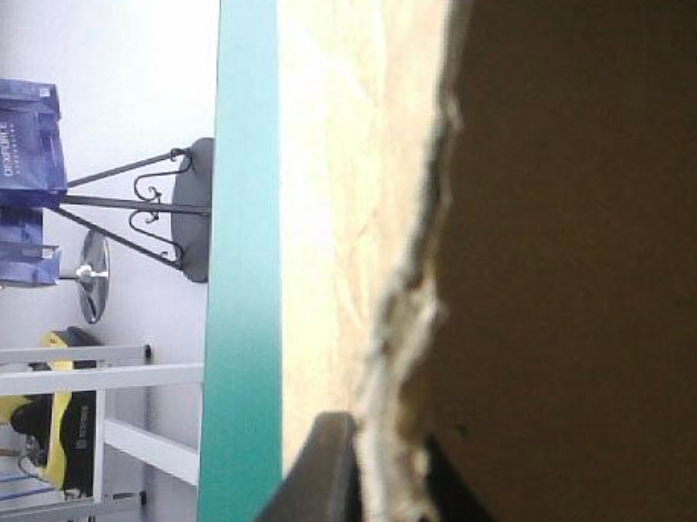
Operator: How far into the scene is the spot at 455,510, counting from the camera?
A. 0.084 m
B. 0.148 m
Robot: A.
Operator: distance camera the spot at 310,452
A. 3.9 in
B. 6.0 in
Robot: A.
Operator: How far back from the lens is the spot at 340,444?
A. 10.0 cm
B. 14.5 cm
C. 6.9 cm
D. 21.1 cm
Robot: A.
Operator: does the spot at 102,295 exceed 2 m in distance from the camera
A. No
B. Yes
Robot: B.
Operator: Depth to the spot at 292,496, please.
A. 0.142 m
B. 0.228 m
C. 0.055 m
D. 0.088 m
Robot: D.
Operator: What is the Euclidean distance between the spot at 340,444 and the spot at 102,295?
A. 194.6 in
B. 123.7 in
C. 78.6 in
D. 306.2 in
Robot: B.
